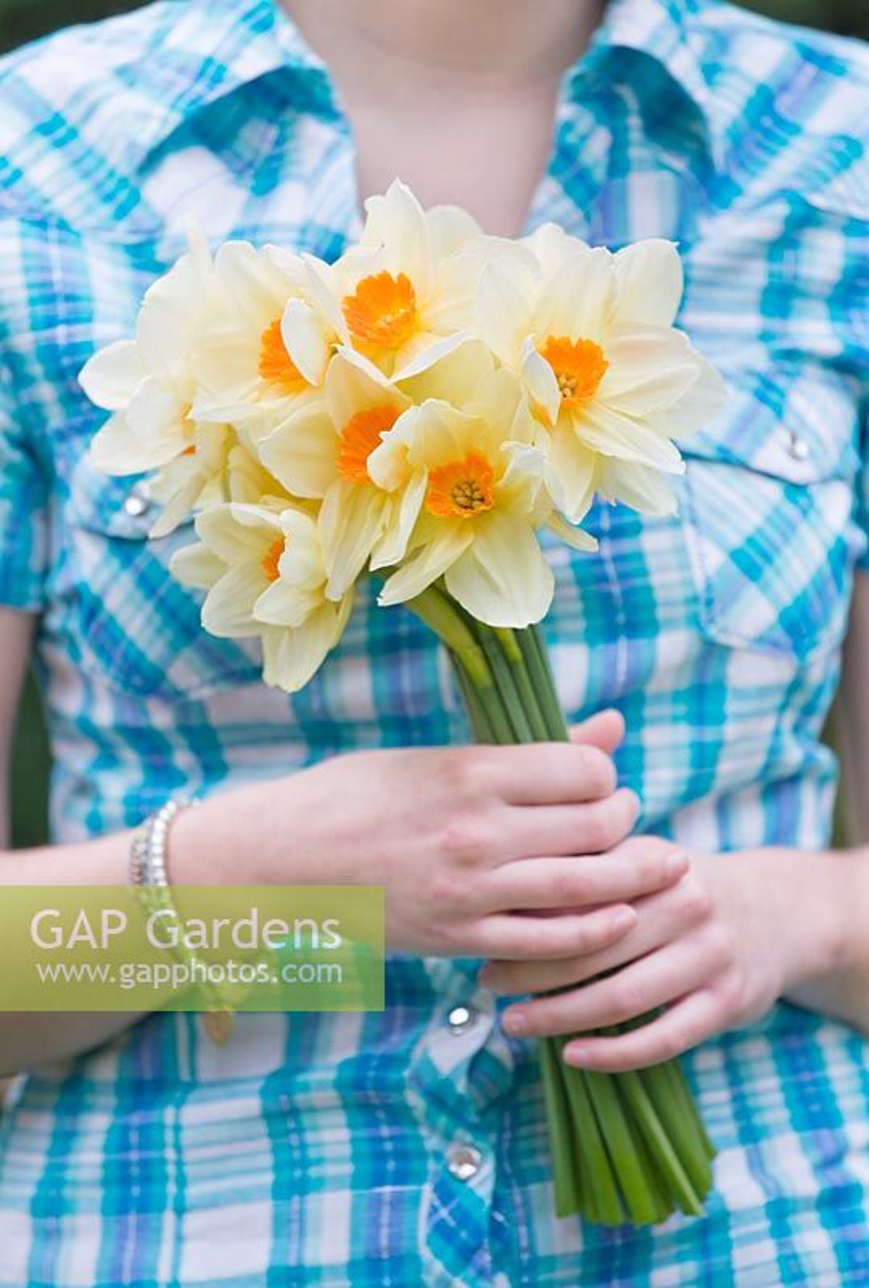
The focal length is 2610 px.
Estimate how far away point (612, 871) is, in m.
0.88
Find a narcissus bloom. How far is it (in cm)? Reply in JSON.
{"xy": [601, 364], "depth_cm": 80.6}
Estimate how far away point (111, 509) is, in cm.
95.0
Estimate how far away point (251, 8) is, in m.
1.00
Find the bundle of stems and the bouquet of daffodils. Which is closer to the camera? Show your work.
Bundle of stems: at (583, 1111), depth ≈ 89.7 cm
Bouquet of daffodils: at (428, 504), depth ≈ 79.1 cm
Comparison: 79.1 < 89.7
Answer: bouquet of daffodils
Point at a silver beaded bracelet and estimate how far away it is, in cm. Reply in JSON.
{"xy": [163, 899], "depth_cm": 91.2}
